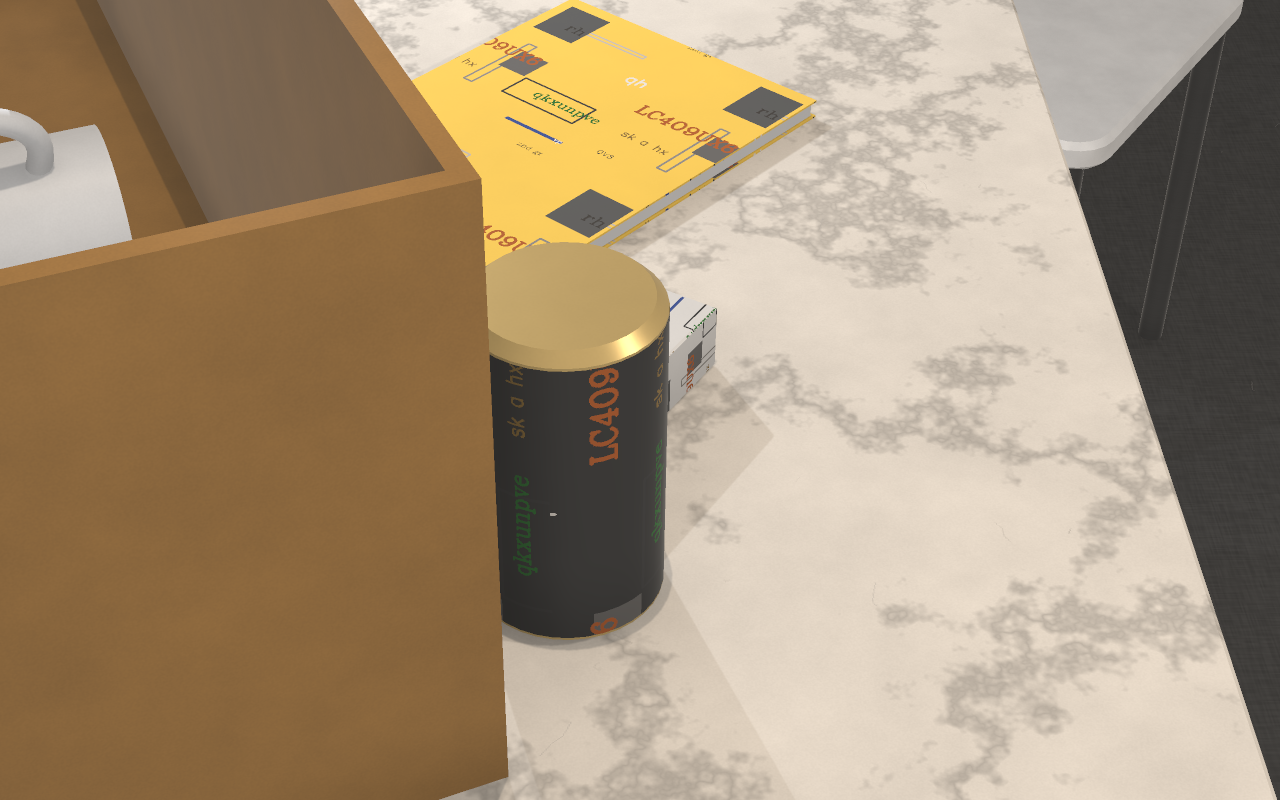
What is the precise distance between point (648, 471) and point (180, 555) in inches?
6.80

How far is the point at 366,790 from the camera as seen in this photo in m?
0.608

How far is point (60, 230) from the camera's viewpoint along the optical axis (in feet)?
2.526

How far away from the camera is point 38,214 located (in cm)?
76.7

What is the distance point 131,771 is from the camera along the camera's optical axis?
56.3cm

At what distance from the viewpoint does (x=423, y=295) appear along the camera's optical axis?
1.668 ft

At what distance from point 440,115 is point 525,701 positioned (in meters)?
0.362

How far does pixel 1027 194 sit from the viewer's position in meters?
0.900

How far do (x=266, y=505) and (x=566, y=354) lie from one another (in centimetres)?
11.5

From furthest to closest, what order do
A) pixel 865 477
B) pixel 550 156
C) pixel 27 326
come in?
pixel 550 156
pixel 865 477
pixel 27 326

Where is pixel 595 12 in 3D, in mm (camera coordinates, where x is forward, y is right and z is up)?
(1012, -22, 194)

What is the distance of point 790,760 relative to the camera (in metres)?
0.638

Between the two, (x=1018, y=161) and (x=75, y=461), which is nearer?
(x=75, y=461)

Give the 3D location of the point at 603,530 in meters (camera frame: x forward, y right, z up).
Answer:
(0.646, -0.012, -0.042)

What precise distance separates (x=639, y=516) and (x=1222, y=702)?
0.658 ft

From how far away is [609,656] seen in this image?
2.208 ft

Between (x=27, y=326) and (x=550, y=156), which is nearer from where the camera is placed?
(x=27, y=326)

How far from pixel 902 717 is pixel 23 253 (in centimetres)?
37.4

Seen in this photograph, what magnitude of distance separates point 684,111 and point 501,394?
1.156ft

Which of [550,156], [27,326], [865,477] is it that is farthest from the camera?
[550,156]

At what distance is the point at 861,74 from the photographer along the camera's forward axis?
98.4cm

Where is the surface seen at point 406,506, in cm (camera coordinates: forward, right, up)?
(54.8, -6.3, -2.9)

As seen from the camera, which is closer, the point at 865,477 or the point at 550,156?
the point at 865,477
